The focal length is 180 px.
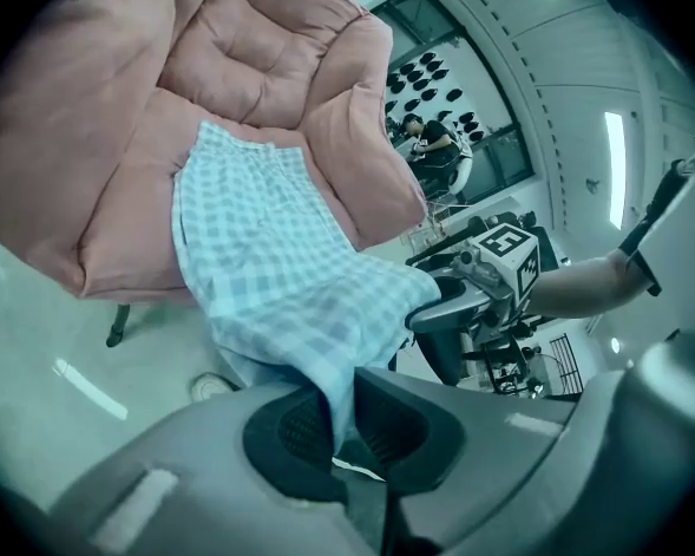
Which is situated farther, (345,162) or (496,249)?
(345,162)

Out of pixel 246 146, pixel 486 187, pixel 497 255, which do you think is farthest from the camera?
pixel 486 187

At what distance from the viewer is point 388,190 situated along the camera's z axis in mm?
332

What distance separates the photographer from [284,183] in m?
0.29

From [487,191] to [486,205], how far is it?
36.7 cm

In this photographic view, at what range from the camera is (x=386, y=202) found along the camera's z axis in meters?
0.34

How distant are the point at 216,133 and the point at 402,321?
1.365ft

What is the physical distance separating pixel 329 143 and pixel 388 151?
0.13 m

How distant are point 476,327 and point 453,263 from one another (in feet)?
0.31

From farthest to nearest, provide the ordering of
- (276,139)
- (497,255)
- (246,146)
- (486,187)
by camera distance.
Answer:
(486,187)
(276,139)
(246,146)
(497,255)

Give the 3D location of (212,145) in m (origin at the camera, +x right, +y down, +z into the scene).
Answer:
(-0.223, -0.221, 0.212)

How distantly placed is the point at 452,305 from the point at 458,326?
3.1cm

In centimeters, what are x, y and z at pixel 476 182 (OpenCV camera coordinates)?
(232.3, -172.5, 258.9)

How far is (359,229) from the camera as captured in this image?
1.245 feet

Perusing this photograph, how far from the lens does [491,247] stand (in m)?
0.19

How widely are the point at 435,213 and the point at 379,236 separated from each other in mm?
3282

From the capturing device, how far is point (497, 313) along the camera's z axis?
0.18 m

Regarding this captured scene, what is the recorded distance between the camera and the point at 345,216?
1.190ft

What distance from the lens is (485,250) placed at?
19.3cm

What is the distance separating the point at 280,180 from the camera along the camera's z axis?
0.954 feet

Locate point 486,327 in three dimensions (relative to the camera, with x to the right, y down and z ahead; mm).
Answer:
(193, 68, 206)

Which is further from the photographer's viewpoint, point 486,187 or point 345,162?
point 486,187

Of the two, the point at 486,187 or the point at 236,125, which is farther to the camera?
the point at 486,187
